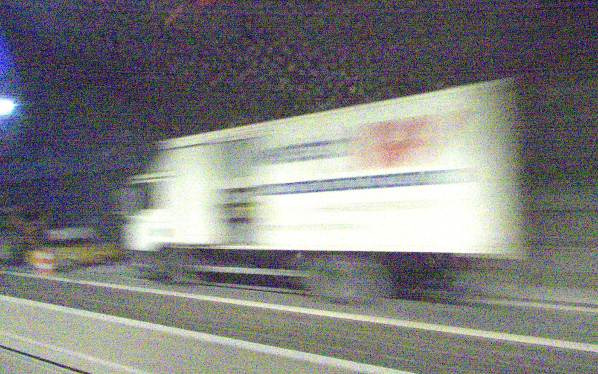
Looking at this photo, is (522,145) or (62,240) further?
(62,240)

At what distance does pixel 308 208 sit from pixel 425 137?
220 centimetres

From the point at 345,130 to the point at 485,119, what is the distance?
203cm

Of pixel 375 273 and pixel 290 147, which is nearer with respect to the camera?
pixel 290 147

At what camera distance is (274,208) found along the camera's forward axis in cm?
749

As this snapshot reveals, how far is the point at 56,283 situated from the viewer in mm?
9281

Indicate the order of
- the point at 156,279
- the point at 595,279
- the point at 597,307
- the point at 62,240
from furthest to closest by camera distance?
the point at 62,240 → the point at 156,279 → the point at 595,279 → the point at 597,307

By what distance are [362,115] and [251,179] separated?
238 cm

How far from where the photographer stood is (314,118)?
7.08 meters

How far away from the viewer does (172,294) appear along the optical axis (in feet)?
25.9

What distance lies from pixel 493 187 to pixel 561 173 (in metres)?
3.20

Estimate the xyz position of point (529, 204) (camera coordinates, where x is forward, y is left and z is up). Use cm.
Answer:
(870, -470, -36)

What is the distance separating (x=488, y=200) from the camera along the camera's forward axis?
19.1ft

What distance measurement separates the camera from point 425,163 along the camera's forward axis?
6.17m

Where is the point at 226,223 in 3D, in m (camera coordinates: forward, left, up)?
(8.12, 1.42, -0.69)

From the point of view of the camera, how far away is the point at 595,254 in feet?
26.3

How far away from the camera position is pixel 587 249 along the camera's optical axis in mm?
8072

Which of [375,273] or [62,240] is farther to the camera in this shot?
[62,240]

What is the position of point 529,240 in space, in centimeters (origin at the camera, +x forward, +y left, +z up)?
(859, -467, -105)

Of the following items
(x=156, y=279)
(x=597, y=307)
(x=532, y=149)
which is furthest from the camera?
(x=156, y=279)

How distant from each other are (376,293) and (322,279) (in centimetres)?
150

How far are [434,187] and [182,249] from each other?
5602mm

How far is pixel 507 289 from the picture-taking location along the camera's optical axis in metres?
7.90
